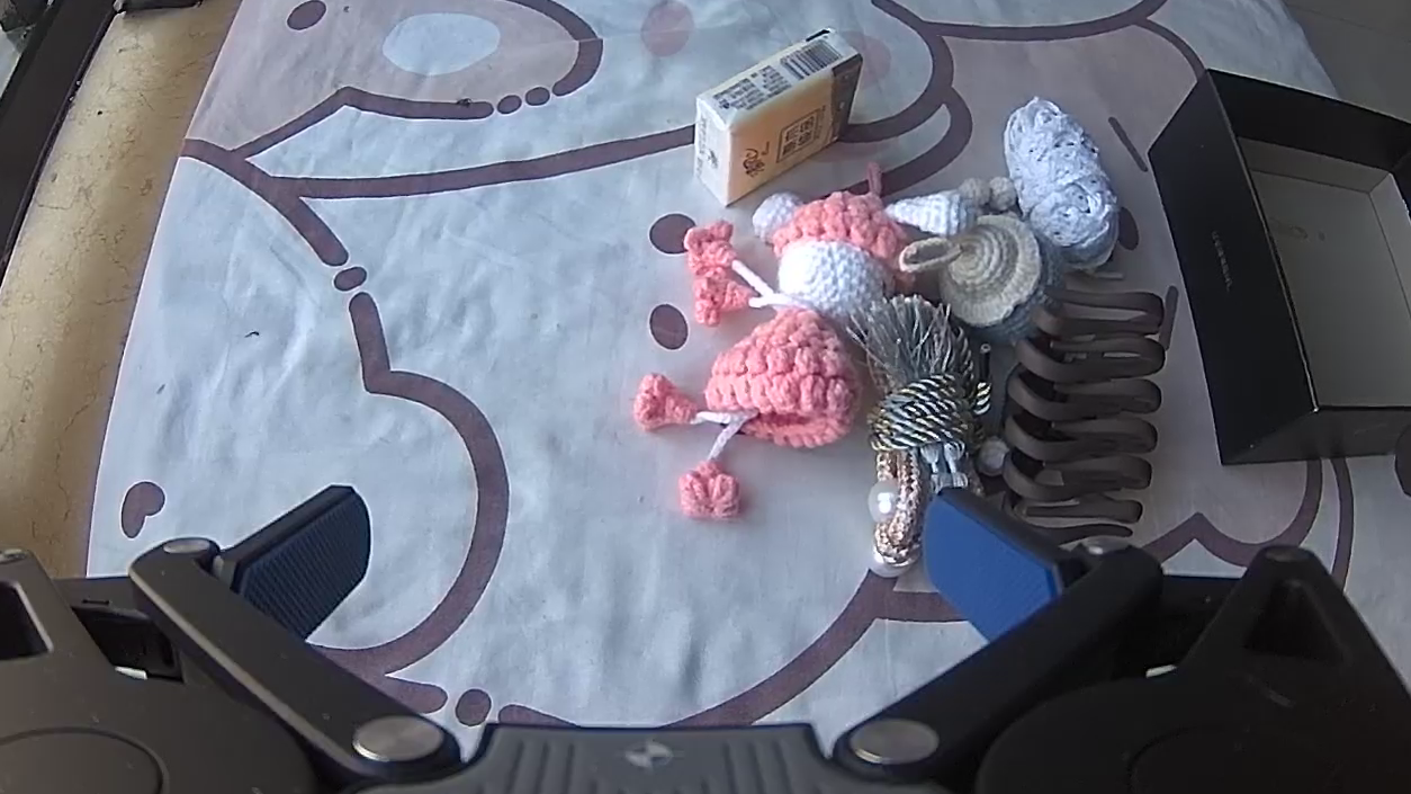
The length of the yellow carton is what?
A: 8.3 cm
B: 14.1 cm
A

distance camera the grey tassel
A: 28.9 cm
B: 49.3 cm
A

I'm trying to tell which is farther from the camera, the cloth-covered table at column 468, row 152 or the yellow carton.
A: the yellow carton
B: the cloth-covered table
B

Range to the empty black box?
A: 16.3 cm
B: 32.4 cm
B

